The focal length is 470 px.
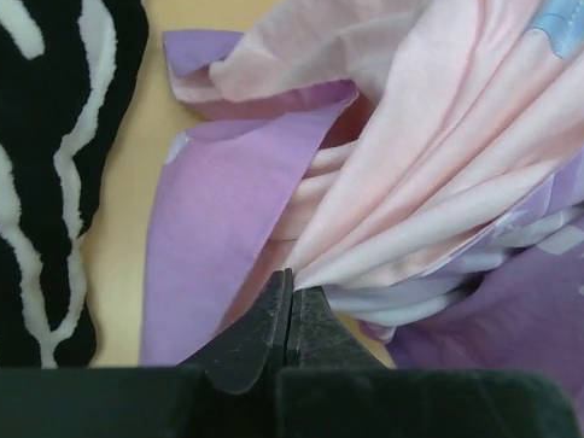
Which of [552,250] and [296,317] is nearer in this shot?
[296,317]

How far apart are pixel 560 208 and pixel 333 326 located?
0.09m

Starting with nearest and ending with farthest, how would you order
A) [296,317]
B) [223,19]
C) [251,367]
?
[251,367] < [296,317] < [223,19]

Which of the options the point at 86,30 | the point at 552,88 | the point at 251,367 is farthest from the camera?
the point at 86,30

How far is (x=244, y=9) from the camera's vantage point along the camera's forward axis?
0.46 meters

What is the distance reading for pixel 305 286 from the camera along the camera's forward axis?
0.419 ft

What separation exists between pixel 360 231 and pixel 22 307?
27.8 cm

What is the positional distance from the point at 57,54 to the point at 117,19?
0.08 m

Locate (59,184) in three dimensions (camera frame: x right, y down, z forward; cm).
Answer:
(-17.3, -2.6, 35.9)

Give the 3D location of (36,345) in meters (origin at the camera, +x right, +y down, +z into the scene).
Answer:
(-0.177, 0.088, 0.332)

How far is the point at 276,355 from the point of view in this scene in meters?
0.08

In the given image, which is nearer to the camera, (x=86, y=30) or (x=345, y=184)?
(x=345, y=184)

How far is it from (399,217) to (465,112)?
0.04m

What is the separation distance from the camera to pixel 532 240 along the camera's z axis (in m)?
0.15

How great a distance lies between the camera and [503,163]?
0.14 m

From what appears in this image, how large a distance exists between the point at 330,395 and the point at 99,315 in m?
0.39

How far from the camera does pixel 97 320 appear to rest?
382 millimetres

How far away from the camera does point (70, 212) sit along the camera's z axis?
0.37 m

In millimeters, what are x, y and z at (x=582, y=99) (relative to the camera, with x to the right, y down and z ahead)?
(86, -36, 136)

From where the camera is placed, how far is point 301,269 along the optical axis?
0.468 feet

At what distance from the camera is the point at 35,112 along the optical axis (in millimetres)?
330

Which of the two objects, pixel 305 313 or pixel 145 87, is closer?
pixel 305 313

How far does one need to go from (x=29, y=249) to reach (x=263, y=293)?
0.885 ft
